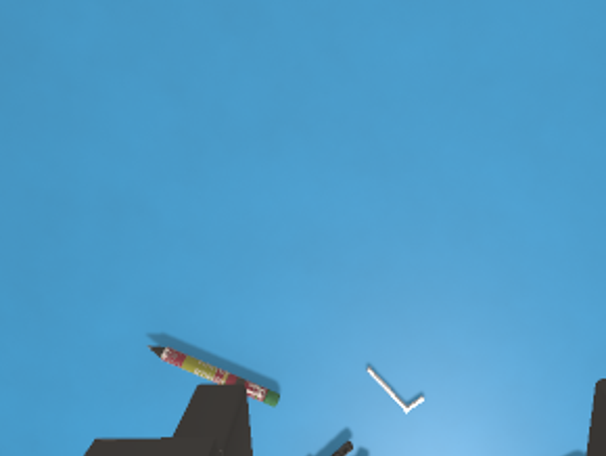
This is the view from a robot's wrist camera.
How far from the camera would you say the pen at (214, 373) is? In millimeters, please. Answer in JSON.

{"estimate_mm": 446}

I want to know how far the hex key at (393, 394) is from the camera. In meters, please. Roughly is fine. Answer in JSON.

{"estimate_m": 0.44}

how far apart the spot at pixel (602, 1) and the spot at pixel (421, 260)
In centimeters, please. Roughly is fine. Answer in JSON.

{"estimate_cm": 22}

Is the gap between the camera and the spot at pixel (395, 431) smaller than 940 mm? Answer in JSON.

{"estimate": true}

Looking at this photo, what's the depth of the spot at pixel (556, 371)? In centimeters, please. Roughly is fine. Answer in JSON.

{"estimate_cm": 41}

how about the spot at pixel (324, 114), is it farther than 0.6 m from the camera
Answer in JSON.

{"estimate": false}

